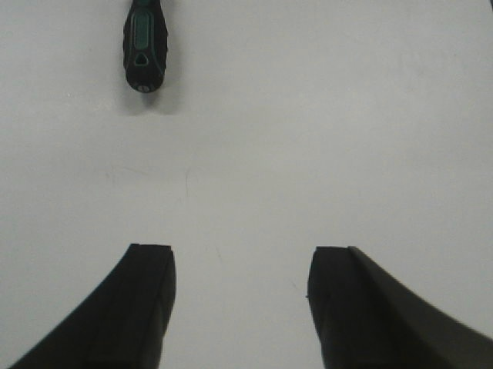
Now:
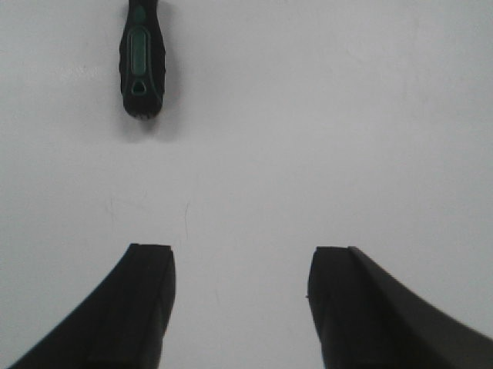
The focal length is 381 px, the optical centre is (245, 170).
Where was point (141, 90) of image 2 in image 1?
[143, 62]
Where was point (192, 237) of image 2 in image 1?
[192, 202]
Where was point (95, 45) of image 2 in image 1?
[101, 30]
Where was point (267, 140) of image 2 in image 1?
[265, 111]
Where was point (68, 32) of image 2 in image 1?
[76, 19]
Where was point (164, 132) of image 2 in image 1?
[165, 106]
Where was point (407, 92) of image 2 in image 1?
[400, 66]
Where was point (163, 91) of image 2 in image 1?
[165, 67]
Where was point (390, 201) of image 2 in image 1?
[387, 165]
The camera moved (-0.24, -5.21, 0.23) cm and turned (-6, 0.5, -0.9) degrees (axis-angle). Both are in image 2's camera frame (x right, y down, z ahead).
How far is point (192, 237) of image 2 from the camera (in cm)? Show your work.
Same point in image 1: (192, 202)
Lens distortion: small
Corrected for the turn = (192, 202) rotated by (6, -0.5, 0.9) degrees = (189, 161)
Parallax in y = 161 - 237 = -76 px
Pixels from centre = 161 - 170 = -9 px
Depth = (focal length * move down - pixels from centre * move ahead) / parallax = (381 * (-5.21) - (-9) * 0.23) / (-76) = (-1985.01 - (-2.07)) / (-76) = -1982.94 / (-76) = 26.1 cm
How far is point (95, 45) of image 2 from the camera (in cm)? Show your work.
Same point in image 1: (101, 30)
Lens distortion: small
Corrected for the turn = (101, 30) rotated by (6, -0.5, 0.9) degrees = (93, -20)
Parallax in y = -20 - 45 = -65 px
Pixels from centre = -20 - 170 = -190 px
Depth = (focal length * move down - pixels from centre * move ahead) / parallax = (381 * (-5.21) - (-190) * 0.23) / (-65) = (-1985.01 - (-43.7)) / (-65) = -1941.31 / (-65) = 29.9 cm
